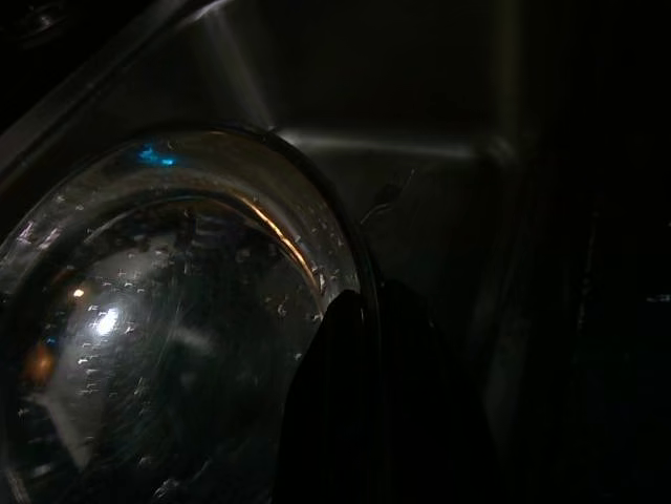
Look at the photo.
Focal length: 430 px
**Depth reading at the wet bowl near (158,336), in inches?**
6.3 inches.

**What's the depth to the surface at (88,450), in inches?**
6.0 inches.

**does the surface at (421,173) exceed 7.3 inches in distance from the camera
Reply YES or NO.**
YES.

**distance camera the surface at (206,457)
[inches]**
5.4 inches.

**Is the surface at (204,281) nearer than 4 inches to the camera or not? Reply YES or NO.**
NO.

